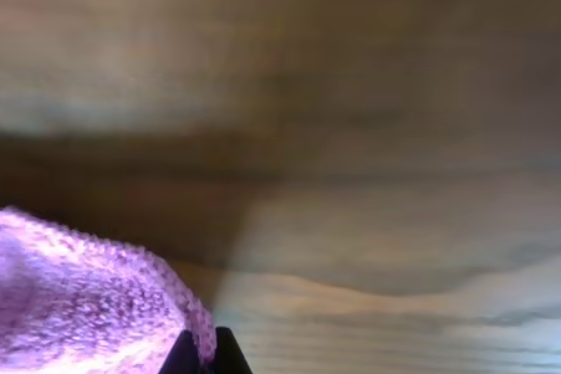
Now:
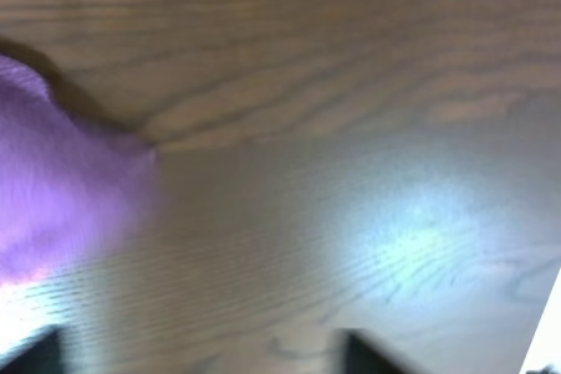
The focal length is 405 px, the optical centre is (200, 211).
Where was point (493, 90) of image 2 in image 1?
out of view
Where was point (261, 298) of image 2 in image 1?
out of view
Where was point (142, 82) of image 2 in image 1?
[486, 208]
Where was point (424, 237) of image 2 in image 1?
out of view
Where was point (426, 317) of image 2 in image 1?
out of view
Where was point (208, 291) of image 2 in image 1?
out of view
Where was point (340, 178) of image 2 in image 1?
out of view
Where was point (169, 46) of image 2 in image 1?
out of view
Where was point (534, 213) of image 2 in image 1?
out of view
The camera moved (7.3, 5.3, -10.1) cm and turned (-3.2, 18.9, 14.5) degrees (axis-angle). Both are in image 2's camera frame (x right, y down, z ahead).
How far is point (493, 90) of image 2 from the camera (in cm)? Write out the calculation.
In image 1: out of view, so can't triangulate
Estimated depth ≈ 33.9 cm
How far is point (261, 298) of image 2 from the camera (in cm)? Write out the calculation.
In image 1: out of view, so can't triangulate
Estimated depth ≈ 33.5 cm
